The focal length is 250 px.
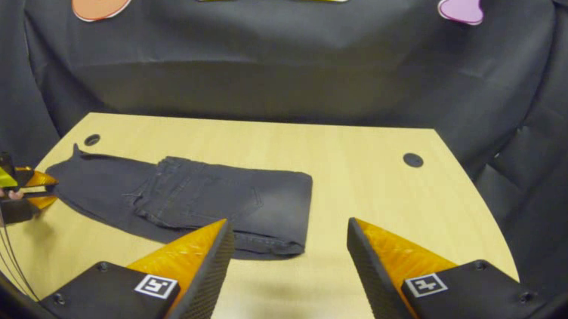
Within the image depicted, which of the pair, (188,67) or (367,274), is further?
(188,67)

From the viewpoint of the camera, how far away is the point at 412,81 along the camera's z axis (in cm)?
56.2

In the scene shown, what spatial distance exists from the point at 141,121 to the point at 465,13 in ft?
3.251

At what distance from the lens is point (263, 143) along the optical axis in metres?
0.588

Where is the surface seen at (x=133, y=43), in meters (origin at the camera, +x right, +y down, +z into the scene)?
(-0.392, -0.317, 0.461)

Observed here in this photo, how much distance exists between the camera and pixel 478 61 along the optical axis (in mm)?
489

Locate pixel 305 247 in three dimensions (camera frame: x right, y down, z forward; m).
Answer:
(0.034, 0.168, 0.379)

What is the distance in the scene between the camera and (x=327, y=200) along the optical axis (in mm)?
460

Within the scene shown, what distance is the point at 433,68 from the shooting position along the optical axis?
0.526 m

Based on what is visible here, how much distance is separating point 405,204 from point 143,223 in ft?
1.631

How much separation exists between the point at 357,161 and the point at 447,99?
1.290 ft

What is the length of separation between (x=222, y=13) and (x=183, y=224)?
1.628 ft

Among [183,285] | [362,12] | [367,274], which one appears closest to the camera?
[183,285]

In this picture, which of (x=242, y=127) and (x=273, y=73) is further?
(x=242, y=127)

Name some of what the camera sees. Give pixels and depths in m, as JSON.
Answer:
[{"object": "wooden table", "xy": [379, 195], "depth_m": 0.466}]

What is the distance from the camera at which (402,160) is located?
0.554 m

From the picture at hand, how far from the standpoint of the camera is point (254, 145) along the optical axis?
0.585 m

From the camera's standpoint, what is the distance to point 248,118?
0.663 metres
